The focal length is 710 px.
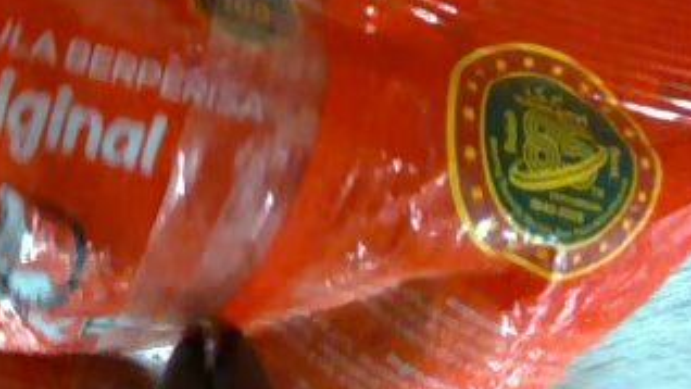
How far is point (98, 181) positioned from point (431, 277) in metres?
0.045

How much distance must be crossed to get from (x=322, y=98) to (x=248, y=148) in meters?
0.011

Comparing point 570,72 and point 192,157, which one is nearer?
point 192,157

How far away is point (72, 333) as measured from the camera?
3.32 inches

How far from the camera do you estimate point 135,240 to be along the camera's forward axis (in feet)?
0.267

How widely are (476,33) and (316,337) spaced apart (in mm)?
46

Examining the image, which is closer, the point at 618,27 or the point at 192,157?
the point at 192,157

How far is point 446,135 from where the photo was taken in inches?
3.60

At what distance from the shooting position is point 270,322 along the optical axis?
0.093 m

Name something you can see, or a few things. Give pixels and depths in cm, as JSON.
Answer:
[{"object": "packet", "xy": [394, 103], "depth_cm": 9.0}]

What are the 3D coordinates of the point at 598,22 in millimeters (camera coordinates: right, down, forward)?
(34, -24, 102)

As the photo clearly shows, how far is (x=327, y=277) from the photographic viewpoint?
0.302ft

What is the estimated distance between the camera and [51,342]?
8.5 centimetres

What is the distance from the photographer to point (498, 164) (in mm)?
94

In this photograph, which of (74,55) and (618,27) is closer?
(74,55)

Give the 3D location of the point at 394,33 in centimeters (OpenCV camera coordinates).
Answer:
(0.6, -2.1, 9.3)

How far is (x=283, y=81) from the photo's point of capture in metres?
0.084

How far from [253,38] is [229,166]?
1.6 cm
